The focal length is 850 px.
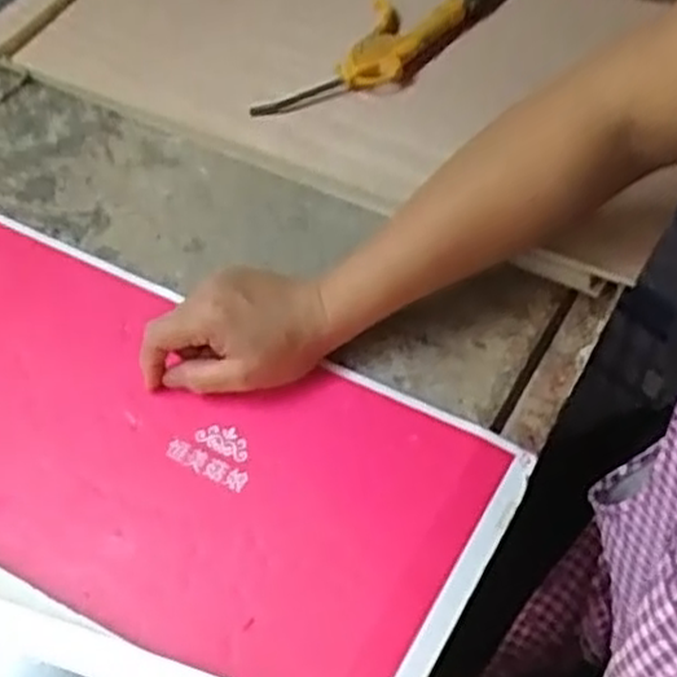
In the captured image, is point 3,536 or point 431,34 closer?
point 3,536

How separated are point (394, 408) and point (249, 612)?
0.160m

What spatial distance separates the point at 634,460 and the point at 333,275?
0.226 m

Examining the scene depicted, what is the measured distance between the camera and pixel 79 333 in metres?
0.624

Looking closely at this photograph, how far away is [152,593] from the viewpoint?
483 mm

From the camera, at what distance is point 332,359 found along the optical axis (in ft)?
1.871

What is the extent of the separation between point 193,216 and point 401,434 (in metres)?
0.282

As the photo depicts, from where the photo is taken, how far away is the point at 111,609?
47.7 cm

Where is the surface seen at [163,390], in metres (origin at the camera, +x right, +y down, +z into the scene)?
(-0.117, 0.035, 0.572)

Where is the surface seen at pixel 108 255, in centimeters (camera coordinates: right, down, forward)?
(-17.8, -6.4, 66.8)

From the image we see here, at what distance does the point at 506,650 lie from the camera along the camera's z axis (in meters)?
0.577

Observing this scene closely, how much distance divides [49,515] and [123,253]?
0.232 meters

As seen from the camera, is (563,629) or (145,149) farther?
(145,149)

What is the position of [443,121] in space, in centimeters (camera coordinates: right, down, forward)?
(9.1, -18.9, 74.9)

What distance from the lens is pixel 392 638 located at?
0.449 metres

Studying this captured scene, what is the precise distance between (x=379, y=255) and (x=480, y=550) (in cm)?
19.1

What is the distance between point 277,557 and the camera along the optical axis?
49.3cm

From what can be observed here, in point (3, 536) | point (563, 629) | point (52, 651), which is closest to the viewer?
point (52, 651)

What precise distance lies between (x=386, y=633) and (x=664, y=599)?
0.158 m

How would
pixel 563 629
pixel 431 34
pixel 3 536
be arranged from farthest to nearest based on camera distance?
pixel 431 34, pixel 563 629, pixel 3 536

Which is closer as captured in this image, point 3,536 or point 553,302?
point 3,536

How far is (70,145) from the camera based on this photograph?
81.8 cm

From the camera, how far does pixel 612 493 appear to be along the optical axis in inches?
21.19
